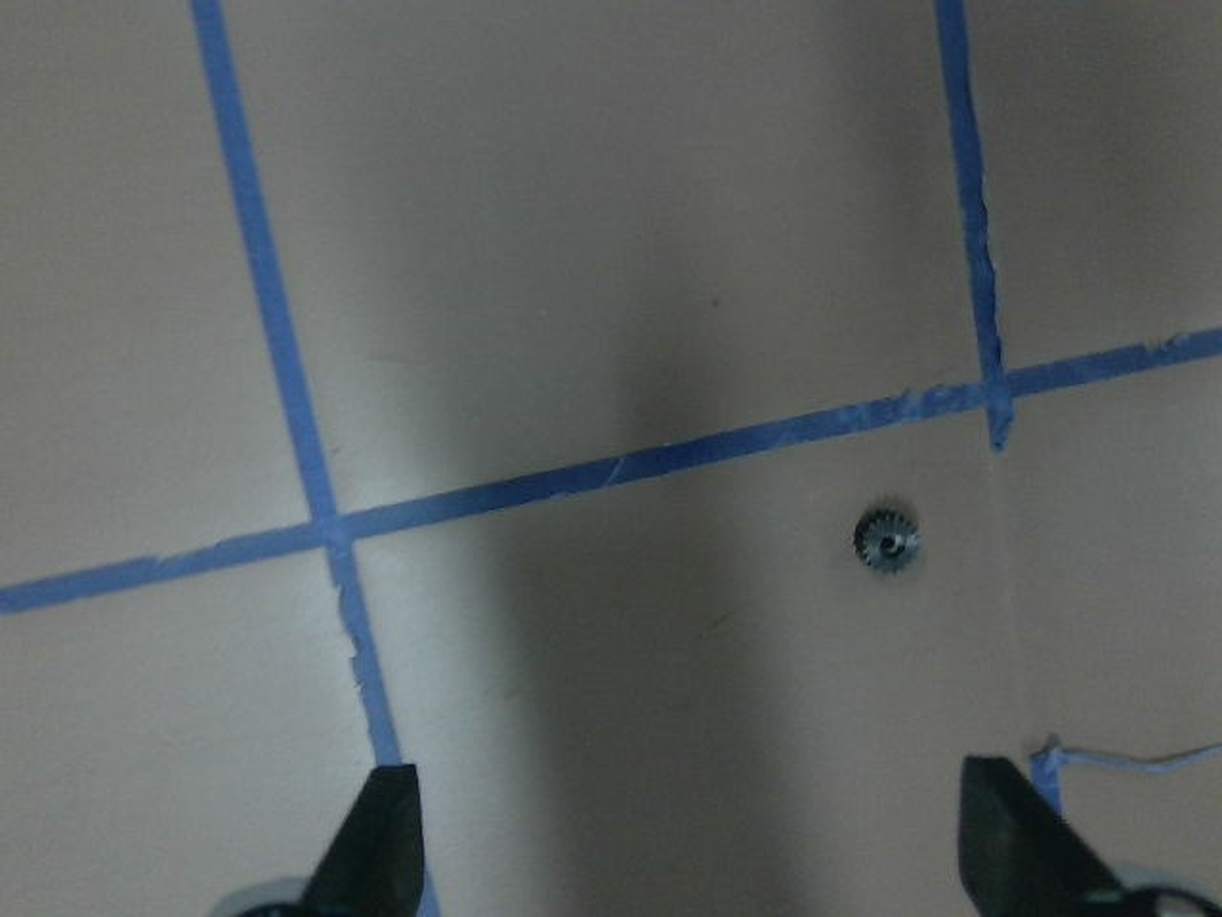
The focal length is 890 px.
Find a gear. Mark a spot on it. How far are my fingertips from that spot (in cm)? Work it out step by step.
Where the fingertips would meet: at (684, 779), depth ≈ 16.0 cm
Gear: at (884, 535), depth ≈ 32.1 cm
Ahead = object depth - fingertip depth = 32.1 - 16.0 = 16.1 cm
Right of the fingertips ≈ 8.5 cm
Down from the fingertips ≈ -3.1 cm
Distance = sqrt(ahead^2 + right^2 + down^2) = sqrt(16.1^2 + 8.5^2 + (-3.1)^2) = 18.5 cm
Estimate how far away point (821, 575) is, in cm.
32.6
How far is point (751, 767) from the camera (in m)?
0.336
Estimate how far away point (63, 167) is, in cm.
30.0
